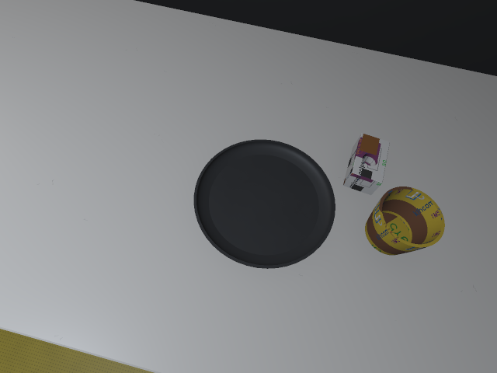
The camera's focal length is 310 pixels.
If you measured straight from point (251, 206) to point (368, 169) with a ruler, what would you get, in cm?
17.8 cm
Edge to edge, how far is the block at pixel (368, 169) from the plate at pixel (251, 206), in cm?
2.6 cm
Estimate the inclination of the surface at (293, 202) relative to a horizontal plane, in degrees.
0°
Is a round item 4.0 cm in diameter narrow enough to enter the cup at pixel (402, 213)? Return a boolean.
true
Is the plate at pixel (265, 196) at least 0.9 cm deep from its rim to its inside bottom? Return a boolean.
true
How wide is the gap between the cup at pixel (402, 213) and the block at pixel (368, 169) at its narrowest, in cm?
2.4 cm
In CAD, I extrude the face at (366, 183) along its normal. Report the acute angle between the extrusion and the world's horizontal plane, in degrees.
0°
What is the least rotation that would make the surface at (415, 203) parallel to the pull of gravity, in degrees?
7°
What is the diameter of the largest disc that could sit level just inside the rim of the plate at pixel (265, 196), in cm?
19.6 cm
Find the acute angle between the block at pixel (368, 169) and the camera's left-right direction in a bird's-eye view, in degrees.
70°
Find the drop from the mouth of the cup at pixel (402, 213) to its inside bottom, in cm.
6.0 cm
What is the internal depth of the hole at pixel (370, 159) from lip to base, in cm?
2.2 cm
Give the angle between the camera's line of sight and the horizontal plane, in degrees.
62°
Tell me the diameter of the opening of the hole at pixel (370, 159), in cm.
2.2 cm
